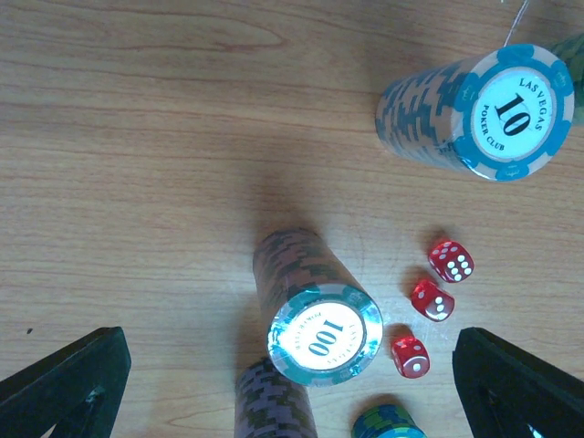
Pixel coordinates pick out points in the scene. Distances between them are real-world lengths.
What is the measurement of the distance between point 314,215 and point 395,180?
44 mm

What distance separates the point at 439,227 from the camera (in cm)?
18.7

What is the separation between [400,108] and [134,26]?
4.50 inches

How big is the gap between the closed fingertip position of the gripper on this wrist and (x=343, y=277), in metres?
0.034

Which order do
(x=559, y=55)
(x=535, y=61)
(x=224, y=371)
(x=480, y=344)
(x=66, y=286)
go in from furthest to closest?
(x=224, y=371) → (x=66, y=286) → (x=559, y=55) → (x=535, y=61) → (x=480, y=344)

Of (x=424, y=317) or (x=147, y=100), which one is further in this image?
(x=424, y=317)

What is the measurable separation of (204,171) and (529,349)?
218 mm

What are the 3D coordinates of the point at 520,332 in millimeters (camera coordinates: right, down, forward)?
(139, 67, 212)

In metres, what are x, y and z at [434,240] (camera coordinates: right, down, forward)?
(0.078, 0.010, 0.189)

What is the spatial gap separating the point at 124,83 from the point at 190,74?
2.8 cm

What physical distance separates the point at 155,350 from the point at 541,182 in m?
0.223

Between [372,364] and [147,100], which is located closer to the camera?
[147,100]

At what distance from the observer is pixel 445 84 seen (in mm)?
111

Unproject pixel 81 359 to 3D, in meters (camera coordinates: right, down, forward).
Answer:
(-0.044, 0.029, 0.075)

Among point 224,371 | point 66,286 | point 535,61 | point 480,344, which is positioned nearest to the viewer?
point 480,344

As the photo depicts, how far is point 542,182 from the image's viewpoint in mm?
188

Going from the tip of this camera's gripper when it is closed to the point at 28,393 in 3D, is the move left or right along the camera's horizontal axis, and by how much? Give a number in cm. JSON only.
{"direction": "left", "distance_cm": 4.6}

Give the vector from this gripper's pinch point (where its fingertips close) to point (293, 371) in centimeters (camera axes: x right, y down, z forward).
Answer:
(0.1, 1.6, 2.4)

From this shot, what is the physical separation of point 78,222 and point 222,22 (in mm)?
111

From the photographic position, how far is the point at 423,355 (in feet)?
0.621

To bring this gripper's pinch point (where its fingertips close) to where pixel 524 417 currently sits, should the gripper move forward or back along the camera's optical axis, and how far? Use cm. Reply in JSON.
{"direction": "back", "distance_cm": 2.8}

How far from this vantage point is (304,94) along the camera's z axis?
0.162 m

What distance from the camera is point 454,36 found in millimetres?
163

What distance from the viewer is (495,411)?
0.080m

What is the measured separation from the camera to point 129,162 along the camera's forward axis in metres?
0.161

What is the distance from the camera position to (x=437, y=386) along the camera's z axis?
0.215 meters

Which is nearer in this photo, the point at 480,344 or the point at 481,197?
the point at 480,344
